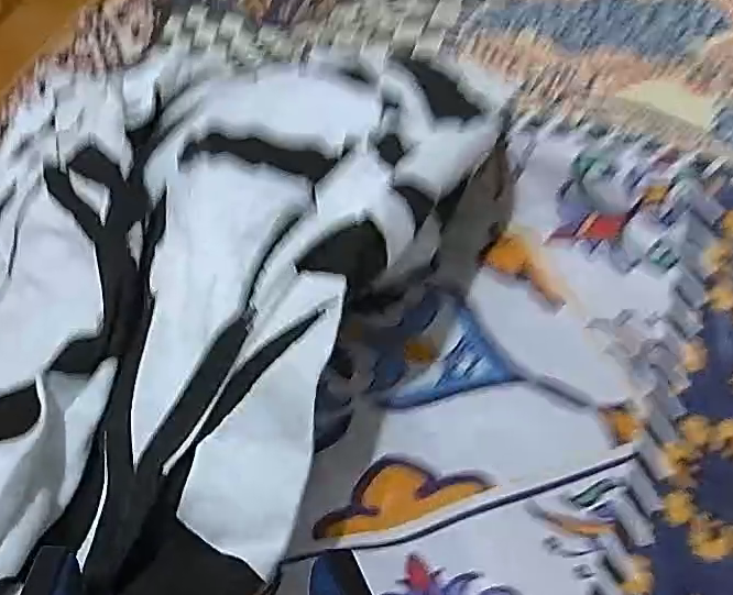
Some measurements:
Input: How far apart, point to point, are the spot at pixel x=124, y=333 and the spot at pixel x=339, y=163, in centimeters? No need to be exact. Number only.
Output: 7
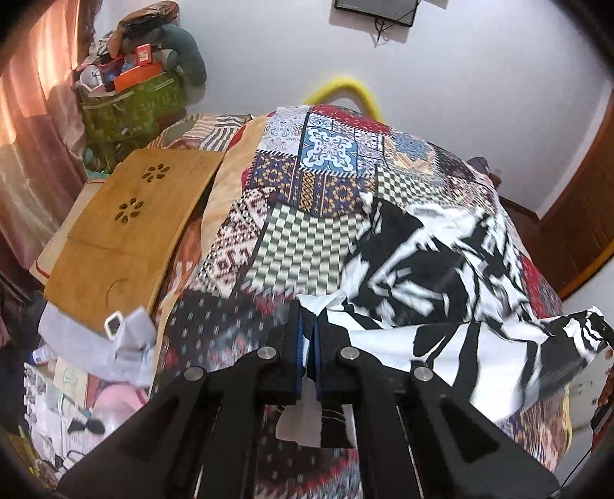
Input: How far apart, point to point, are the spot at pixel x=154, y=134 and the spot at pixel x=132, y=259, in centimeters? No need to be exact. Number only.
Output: 98
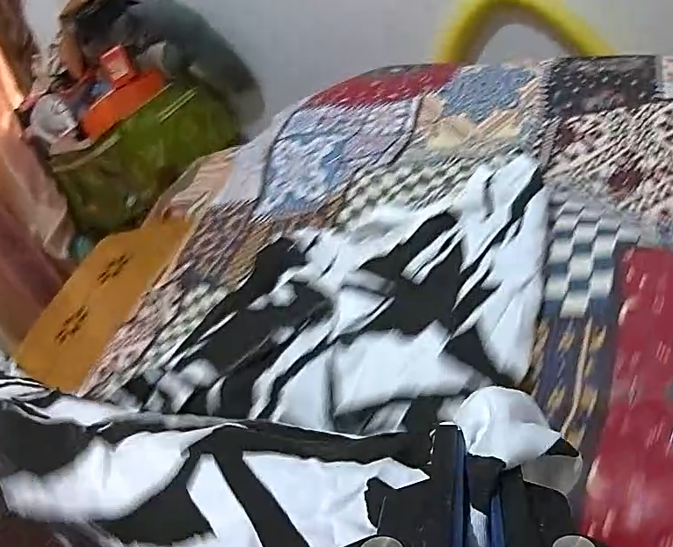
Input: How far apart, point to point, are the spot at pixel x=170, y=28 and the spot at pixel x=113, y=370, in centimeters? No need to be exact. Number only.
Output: 129
